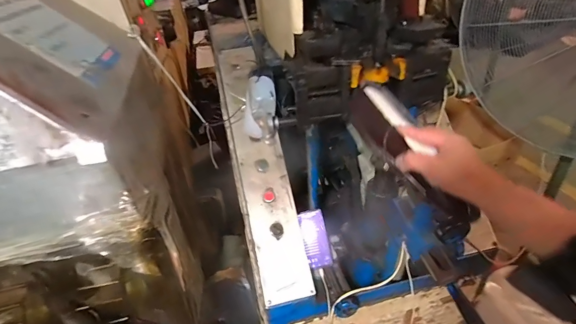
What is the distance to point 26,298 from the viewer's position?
29.51 inches

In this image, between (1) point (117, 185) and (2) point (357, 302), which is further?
(2) point (357, 302)

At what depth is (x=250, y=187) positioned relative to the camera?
921mm

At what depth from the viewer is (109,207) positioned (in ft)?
1.58

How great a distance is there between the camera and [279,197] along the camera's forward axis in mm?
912

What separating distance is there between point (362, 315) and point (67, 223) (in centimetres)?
75.7

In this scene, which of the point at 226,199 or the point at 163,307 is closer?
the point at 163,307

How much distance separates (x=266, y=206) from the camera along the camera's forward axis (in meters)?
0.90

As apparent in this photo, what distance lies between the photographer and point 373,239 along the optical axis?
0.92 meters

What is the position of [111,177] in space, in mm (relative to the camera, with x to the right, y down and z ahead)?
(-238, 21, 456)

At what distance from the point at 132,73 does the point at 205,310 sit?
32.39 inches

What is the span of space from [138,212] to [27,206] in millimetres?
135

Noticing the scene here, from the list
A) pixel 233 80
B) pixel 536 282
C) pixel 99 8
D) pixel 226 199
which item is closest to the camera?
pixel 536 282

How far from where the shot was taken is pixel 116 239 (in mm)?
519

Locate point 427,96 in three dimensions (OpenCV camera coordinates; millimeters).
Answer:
(334, -158, 809)

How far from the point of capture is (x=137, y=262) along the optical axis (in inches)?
22.48

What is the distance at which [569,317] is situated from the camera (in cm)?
35.1

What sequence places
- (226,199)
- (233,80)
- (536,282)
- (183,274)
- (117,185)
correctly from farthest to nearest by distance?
(226,199) → (233,80) → (183,274) → (117,185) → (536,282)

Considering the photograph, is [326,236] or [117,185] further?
[326,236]

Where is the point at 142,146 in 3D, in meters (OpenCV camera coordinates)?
(-0.246, -0.026, 0.572)

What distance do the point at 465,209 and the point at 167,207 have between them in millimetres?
508

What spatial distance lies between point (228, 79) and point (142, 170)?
53.1 cm

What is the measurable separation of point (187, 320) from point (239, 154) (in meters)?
0.43
